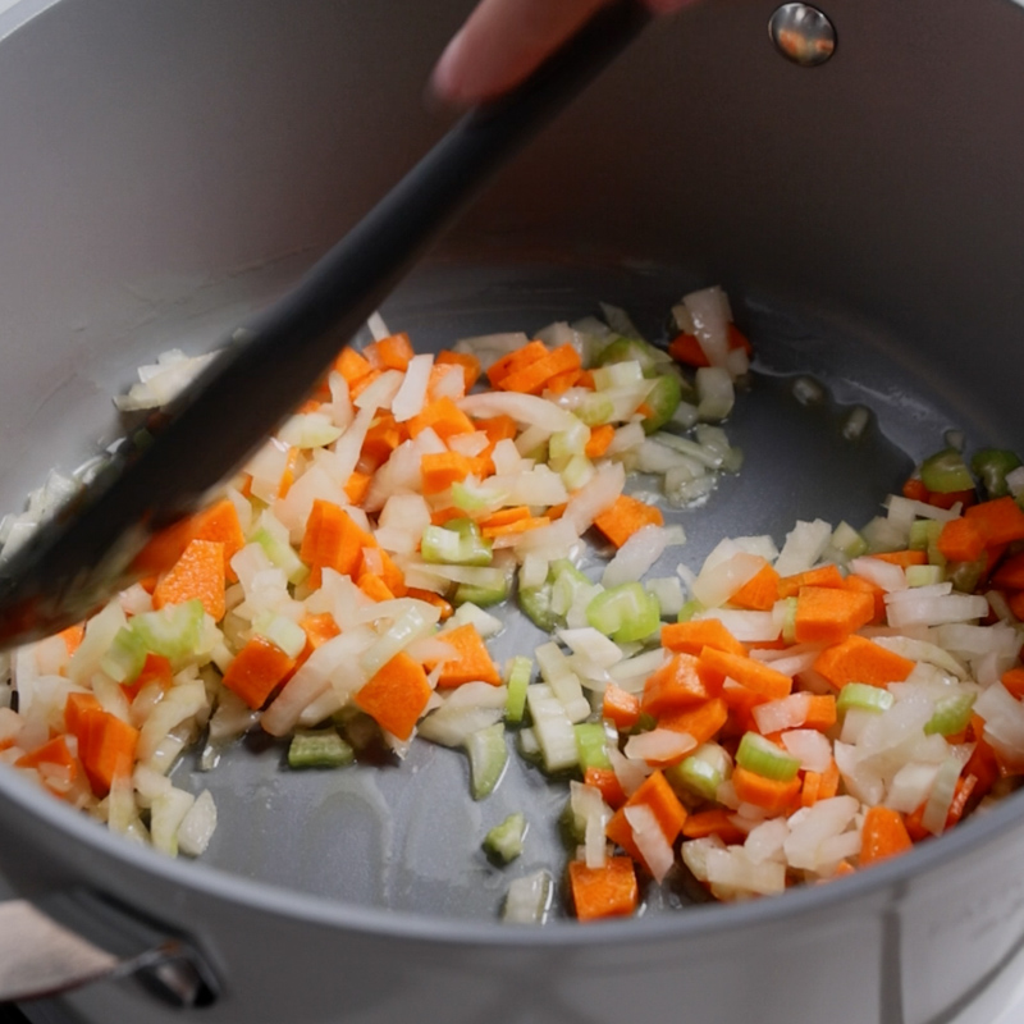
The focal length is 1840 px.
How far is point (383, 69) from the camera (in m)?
0.378
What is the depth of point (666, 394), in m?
0.382
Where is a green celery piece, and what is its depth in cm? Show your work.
Position in the image: (487, 759)
Opposite edges: (481, 799), (496, 722)
Size in the image = sqrt((496 - 481)^2 + (799 - 722)^2) = 78 px
Real size ≈ 1.4 cm
Depth = focal length * real size / size in the image = 1840 * 1.4 / 78 = 33.0 cm
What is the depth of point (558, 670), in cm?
34.2
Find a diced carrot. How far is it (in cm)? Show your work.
Position in the image: (862, 663)
Opposite edges: (814, 661), (913, 667)
Size in the image = sqrt((913 - 814)^2 + (667 - 661)^2) = 99 px
Real size ≈ 1.8 cm
Depth = focal length * real size / size in the image = 1840 * 1.8 / 99 = 33.5 cm
